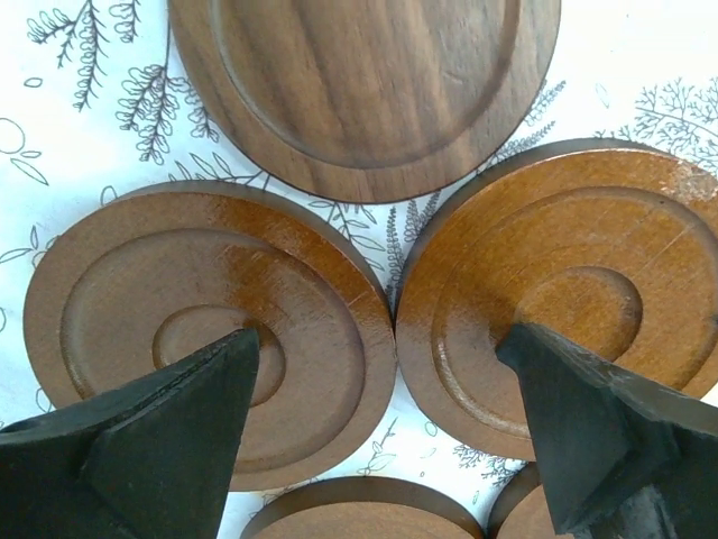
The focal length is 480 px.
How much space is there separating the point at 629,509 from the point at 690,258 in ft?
0.294

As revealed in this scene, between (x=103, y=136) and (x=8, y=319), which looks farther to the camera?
(x=8, y=319)

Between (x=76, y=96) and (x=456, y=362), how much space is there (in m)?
0.127

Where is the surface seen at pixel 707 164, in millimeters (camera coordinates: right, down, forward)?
(98, -30, 127)

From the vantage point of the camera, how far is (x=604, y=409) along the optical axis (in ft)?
0.264

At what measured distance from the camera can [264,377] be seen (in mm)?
158

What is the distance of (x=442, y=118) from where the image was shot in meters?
0.120

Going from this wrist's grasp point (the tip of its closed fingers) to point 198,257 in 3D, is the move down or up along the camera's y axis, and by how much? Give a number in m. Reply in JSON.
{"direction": "up", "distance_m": 0.024}

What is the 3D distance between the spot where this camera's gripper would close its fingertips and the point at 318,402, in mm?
36

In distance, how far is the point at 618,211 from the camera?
12.6cm

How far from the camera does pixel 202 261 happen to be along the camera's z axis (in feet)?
0.451

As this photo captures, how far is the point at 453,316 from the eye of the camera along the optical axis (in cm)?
14.1

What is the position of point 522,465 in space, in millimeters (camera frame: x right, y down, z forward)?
(63, 75, 180)

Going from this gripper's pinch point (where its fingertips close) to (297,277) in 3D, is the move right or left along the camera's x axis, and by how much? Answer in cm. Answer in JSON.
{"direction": "left", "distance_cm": 2.7}

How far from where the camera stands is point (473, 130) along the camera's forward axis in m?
0.120

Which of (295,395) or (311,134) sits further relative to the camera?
(295,395)

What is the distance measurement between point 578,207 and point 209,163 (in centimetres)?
10.0

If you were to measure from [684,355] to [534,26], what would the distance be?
0.363ft

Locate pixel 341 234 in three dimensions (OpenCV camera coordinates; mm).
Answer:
(-5, -10, 139)

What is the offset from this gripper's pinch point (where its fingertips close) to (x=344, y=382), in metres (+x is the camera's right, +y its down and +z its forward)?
(-0.014, 0.016, 0.009)

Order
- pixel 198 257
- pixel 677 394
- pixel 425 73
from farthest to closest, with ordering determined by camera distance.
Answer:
pixel 198 257
pixel 425 73
pixel 677 394

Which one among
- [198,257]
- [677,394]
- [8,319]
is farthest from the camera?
[8,319]

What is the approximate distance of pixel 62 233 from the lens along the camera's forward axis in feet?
0.470

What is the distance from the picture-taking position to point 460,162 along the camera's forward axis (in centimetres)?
12.3

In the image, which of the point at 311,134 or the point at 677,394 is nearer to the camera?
the point at 677,394

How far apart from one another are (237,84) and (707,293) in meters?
0.144

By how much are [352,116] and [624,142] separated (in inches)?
2.88
